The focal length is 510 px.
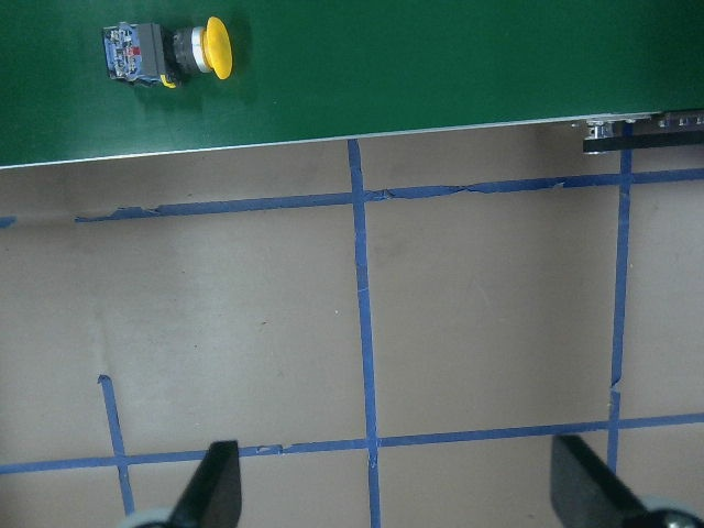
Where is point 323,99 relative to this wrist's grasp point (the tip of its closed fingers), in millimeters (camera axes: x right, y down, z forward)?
(-33, -174, 202)

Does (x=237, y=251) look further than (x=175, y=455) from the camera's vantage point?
No

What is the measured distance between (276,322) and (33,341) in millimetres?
225

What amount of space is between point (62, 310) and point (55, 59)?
22.2 cm

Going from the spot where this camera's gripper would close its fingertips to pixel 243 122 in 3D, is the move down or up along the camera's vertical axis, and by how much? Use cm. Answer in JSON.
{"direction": "up", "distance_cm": 15.9}

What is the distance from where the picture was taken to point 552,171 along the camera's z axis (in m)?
0.448

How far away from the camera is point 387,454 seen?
1.647 feet

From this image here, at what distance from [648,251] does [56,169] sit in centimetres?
52.9

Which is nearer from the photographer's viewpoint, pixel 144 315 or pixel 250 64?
pixel 250 64

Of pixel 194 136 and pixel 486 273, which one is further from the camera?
pixel 486 273

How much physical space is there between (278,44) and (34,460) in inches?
17.78

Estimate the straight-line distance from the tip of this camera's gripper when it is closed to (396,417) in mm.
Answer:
347

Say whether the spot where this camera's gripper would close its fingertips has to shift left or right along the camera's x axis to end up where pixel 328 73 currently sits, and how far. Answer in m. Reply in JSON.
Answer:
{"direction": "left", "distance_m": 0.030}

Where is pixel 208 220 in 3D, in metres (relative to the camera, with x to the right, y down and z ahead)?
(-0.128, -0.038, 0.451)

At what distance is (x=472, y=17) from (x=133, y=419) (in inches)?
17.86

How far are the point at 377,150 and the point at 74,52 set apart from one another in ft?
0.780

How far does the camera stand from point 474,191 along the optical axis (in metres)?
0.451

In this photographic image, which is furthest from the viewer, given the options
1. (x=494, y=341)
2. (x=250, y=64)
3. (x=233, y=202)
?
(x=494, y=341)

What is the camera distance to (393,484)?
509mm

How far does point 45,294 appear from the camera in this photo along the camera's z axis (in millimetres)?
461

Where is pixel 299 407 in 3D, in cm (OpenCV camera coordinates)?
(-5.2, 13.7, 49.0)

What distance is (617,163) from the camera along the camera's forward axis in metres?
0.448

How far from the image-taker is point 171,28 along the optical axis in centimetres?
35.4

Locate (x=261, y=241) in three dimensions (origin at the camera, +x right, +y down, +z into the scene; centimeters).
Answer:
(-8.3, -2.0, 45.6)

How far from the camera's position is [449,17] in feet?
1.163

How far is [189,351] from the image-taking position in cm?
47.5

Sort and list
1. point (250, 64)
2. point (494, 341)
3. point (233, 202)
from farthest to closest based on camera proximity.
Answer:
1. point (494, 341)
2. point (233, 202)
3. point (250, 64)
